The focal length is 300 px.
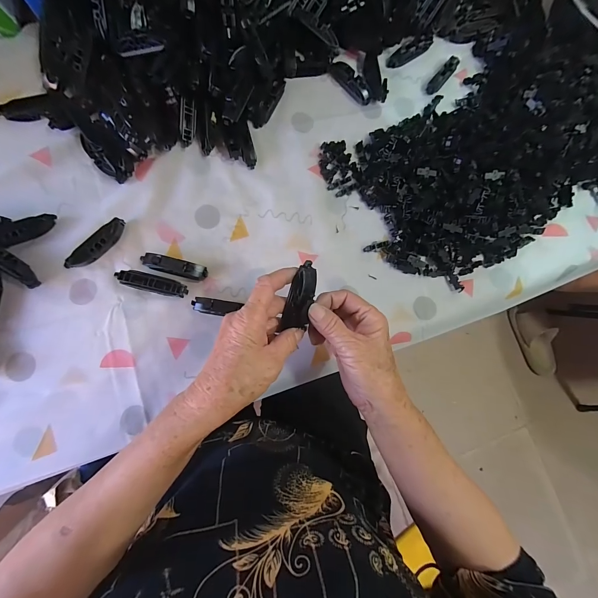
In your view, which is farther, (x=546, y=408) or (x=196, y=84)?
(x=546, y=408)

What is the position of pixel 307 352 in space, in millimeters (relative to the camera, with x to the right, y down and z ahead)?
(10, 66, 365)

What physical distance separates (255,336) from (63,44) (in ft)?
1.433

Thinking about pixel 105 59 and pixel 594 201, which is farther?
pixel 594 201

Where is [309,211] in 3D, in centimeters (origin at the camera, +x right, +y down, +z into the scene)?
(1.4, -11.7, 39.6)

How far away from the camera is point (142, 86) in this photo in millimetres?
341

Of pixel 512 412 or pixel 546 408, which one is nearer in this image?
pixel 512 412

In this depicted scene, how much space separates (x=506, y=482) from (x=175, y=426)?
116.1cm

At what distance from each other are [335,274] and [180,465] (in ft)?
0.871

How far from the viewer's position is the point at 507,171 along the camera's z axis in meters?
0.403

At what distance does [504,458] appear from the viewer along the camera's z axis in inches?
37.88

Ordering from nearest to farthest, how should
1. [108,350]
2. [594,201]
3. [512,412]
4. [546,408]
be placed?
1. [108,350]
2. [594,201]
3. [512,412]
4. [546,408]

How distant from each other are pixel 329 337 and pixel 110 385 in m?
0.260

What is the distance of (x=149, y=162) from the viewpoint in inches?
15.05

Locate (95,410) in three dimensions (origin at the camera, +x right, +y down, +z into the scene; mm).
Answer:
(-229, 125, 333)

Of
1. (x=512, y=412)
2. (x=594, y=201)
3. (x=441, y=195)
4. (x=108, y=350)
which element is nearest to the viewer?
(x=108, y=350)

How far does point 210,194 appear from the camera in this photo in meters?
0.391

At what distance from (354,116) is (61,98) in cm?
38.5

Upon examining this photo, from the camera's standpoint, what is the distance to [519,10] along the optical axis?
45.5 cm

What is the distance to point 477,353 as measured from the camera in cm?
99.9

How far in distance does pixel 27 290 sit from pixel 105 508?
26.5cm

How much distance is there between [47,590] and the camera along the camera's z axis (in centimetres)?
20.4

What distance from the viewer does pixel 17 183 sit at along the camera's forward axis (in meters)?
0.363
